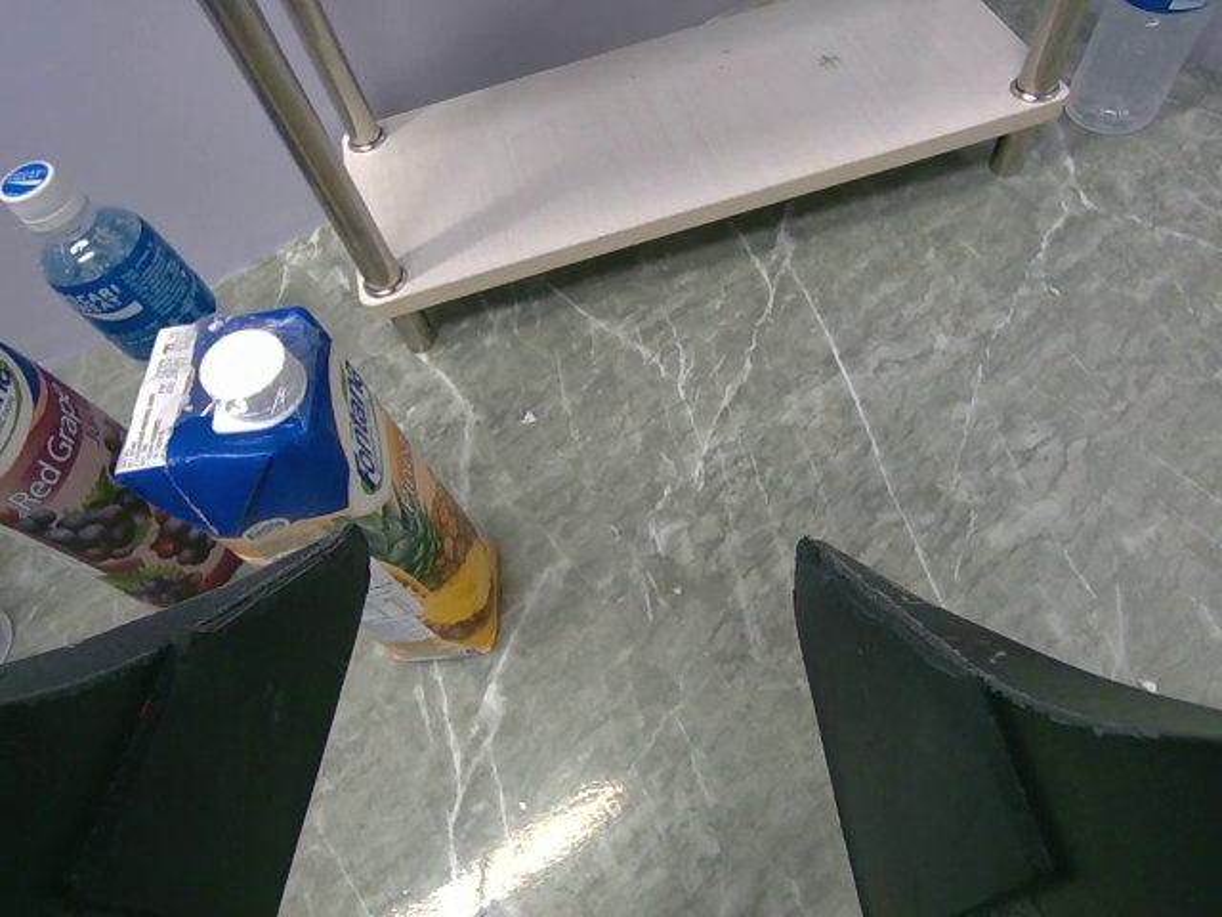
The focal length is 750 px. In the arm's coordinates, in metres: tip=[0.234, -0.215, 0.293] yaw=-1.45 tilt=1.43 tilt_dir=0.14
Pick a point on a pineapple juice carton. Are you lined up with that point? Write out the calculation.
Pineapple juice carton: pixel (260, 440)
Where the gripper would land if lowered straight down: (662, 779)
Error right in the picture ~ -0.118 m
Error up in the picture ~ 0.071 m
Picture right, in the arm's axes = (cos(yaw), sin(yaw)) = (cos(-1.45), sin(-1.45)) = (0.121, -0.993)
Picture up, in the arm's axes = (-sin(yaw), cos(yaw)) = (0.993, 0.121)
Move = error right * picture right + error up * picture up = -0.118 * (0.121, -0.993) + 0.071 * (0.993, 0.121) = (0.056, 0.126) m
New position = tip + move = (0.234, -0.215) + (0.056, 0.126) = (0.290, -0.089) m
Length of the move = sqrt(0.056**2 + 0.126**2) = 0.138 m
Lined up (within 0.02 m)? 0.138 >= 0.02, so no
